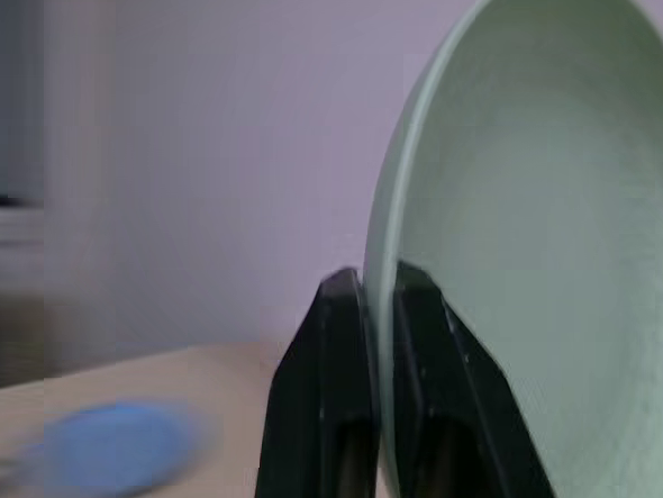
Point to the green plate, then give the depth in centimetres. (x=546, y=206), 14.4 cm
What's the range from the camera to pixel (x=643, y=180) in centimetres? 17.0 cm
